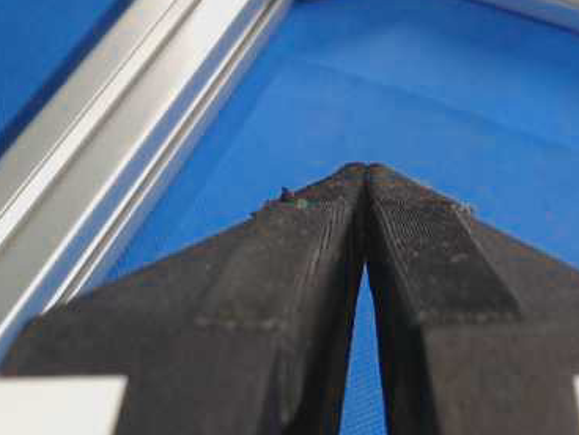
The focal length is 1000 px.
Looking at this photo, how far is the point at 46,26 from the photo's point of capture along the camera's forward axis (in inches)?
12.60

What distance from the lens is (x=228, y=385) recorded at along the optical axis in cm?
7.1

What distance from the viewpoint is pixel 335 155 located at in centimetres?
28.7

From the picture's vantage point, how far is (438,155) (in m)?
0.29

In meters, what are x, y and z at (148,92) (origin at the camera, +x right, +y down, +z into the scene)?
(-0.038, -0.033, 0.269)

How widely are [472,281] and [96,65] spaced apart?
204 mm

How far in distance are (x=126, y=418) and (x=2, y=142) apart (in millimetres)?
236

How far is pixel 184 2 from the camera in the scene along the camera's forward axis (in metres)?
0.30

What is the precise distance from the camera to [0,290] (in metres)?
0.23

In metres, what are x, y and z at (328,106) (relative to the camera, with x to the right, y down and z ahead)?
(0.011, -0.033, 0.299)

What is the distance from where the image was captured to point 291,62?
31.0cm

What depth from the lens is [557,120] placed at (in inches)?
11.62

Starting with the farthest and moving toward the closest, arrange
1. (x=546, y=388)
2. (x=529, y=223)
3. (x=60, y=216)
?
1. (x=529, y=223)
2. (x=60, y=216)
3. (x=546, y=388)

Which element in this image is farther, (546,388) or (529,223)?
(529,223)

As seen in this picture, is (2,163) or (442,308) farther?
(2,163)

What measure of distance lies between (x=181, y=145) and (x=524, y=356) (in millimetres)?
215

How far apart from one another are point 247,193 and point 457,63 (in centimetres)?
8.2

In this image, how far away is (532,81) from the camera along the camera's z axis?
12.01 inches

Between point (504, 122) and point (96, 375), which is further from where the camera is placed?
point (504, 122)

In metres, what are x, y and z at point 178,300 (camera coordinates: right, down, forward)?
(-0.009, 0.007, 0.084)

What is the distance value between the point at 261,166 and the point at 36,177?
64mm

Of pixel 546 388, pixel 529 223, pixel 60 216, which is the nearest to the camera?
pixel 546 388
